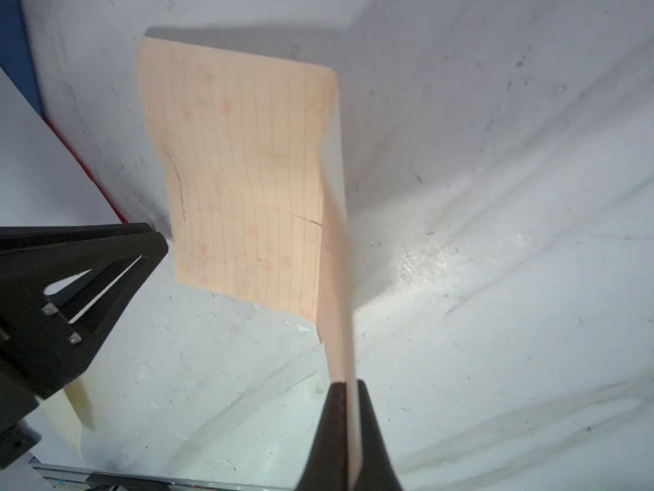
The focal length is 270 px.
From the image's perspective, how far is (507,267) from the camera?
132mm

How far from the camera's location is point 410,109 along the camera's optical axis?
0.117 m

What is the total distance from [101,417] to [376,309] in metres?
0.411

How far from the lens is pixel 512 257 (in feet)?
0.423

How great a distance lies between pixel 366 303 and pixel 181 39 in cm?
16.1

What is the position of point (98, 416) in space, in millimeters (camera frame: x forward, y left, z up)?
(377, 291, -204)

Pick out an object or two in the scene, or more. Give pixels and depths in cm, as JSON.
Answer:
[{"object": "paper", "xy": [246, 182], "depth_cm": 15.9}]

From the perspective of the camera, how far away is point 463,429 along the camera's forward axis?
7.38 inches

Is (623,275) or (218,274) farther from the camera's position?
(218,274)

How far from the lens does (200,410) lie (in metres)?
0.289

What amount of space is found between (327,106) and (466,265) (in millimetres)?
101

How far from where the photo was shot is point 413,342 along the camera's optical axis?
0.557ft

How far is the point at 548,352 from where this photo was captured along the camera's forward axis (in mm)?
144

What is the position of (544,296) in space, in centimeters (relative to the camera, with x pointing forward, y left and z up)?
(13.2, -11.1, -2.4)

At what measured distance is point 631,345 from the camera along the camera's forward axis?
0.128 metres

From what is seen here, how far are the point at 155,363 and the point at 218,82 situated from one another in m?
0.251

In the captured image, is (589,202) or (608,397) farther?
(608,397)

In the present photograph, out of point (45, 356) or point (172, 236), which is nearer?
point (45, 356)
